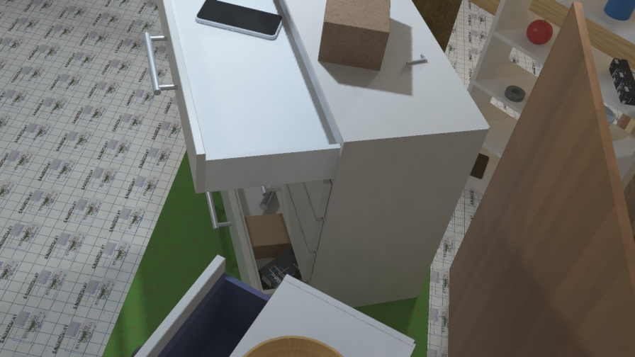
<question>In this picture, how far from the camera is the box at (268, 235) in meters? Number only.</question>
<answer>1.27</answer>
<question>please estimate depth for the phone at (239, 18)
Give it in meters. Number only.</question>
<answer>1.21</answer>
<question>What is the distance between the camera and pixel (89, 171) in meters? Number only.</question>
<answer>2.53</answer>
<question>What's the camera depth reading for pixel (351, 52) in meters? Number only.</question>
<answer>1.02</answer>
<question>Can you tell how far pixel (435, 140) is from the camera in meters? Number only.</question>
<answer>0.97</answer>
